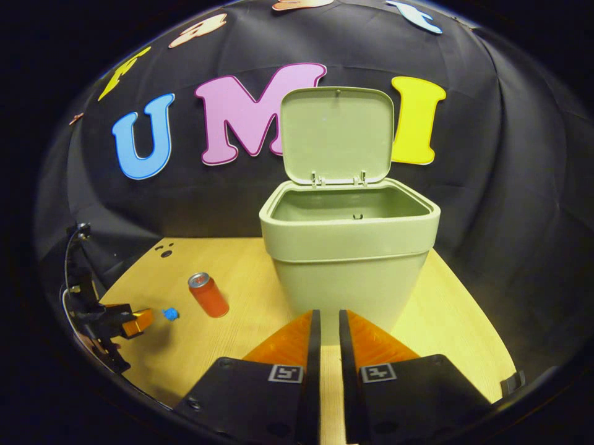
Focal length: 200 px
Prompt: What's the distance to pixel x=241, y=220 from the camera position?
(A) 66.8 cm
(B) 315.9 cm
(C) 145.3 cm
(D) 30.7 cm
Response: (A) 66.8 cm

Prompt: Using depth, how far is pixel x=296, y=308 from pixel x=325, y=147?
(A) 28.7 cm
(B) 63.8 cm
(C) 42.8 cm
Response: (A) 28.7 cm

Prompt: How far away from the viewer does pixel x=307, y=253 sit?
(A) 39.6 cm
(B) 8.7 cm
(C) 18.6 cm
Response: (C) 18.6 cm

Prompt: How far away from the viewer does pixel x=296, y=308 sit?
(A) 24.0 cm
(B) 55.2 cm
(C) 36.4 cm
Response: (A) 24.0 cm

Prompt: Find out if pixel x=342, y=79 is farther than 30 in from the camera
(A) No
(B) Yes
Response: (A) No

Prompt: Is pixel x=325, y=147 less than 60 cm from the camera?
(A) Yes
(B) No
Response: (A) Yes

